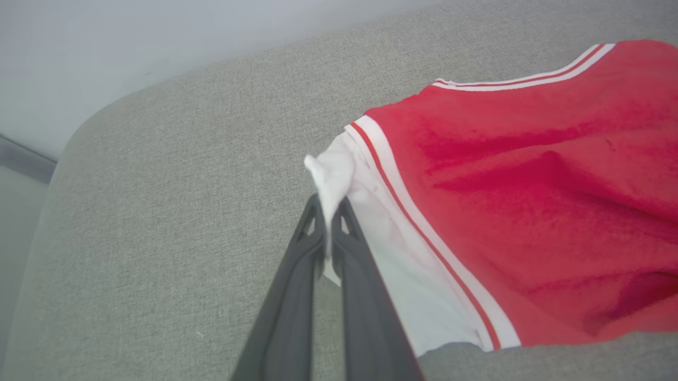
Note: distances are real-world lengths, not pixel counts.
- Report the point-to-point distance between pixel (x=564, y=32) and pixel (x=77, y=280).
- 49.7 cm
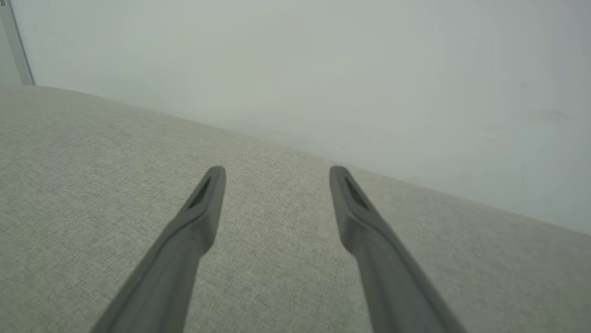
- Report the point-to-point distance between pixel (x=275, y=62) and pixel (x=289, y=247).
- 38.1 cm
